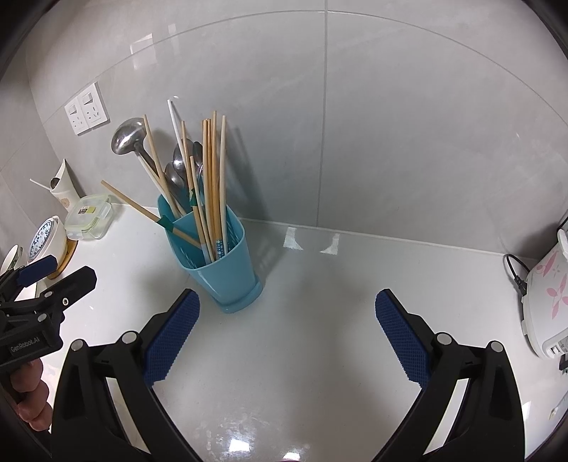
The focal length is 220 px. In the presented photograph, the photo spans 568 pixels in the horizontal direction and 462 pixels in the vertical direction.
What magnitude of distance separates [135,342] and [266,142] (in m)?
0.275

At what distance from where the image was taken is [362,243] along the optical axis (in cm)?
37.2

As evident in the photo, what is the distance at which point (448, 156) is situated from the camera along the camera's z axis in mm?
225

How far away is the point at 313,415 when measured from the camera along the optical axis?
205mm

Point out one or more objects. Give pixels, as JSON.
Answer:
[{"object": "white appliance", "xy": [547, 302]}]

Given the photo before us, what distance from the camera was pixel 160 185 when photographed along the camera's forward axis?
0.882 ft

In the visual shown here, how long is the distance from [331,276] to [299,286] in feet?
0.178

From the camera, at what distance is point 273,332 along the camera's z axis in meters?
0.285

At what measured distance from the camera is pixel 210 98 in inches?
9.26

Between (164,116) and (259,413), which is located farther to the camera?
(164,116)

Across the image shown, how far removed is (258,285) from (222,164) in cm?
17.7

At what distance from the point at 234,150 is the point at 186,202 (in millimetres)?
104

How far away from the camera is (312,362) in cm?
25.5

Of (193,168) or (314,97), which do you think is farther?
(193,168)

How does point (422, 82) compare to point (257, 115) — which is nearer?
point (422, 82)

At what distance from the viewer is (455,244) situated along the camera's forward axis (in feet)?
1.132

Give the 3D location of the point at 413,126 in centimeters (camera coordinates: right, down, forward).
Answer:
(15.1, -12.8, 21.2)

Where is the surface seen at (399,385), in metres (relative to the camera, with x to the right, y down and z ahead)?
(0.152, 0.212, 0.219)
